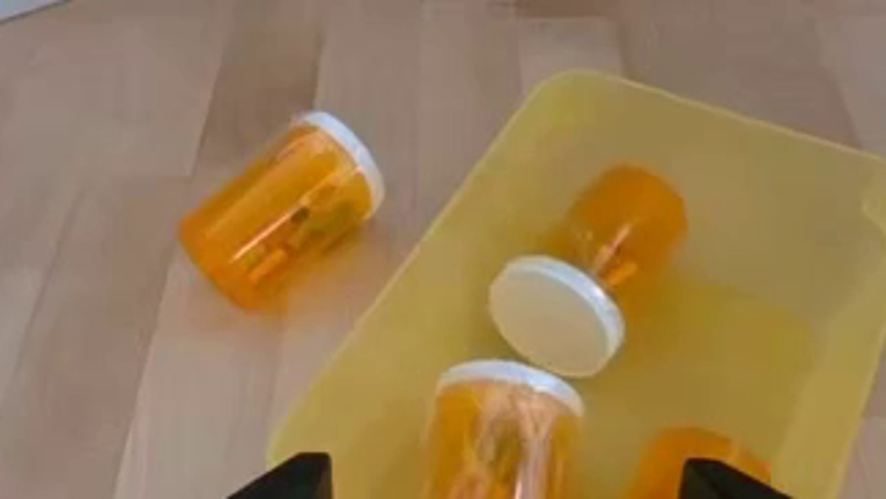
1. Is the white cap @ (558, 313) more than 9 cm in width? Reply YES or NO.
NO
2. If I drew a straight line from the yellow bin @ (744, 363) to the white cap @ (558, 313), how long would it be? In cm, please.
Straight line: 7.9 cm.
